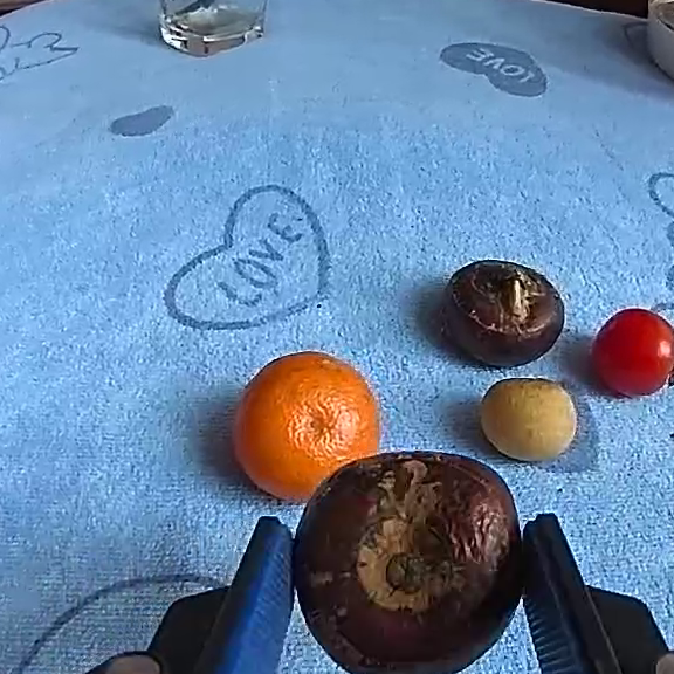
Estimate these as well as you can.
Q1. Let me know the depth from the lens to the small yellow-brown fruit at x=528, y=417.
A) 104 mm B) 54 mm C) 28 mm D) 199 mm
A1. D) 199 mm

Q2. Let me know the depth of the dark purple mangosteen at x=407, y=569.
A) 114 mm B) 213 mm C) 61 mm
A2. A) 114 mm

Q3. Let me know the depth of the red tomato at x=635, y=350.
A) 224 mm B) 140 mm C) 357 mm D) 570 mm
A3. A) 224 mm

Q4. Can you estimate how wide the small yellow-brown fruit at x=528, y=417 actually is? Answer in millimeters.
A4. 28 mm

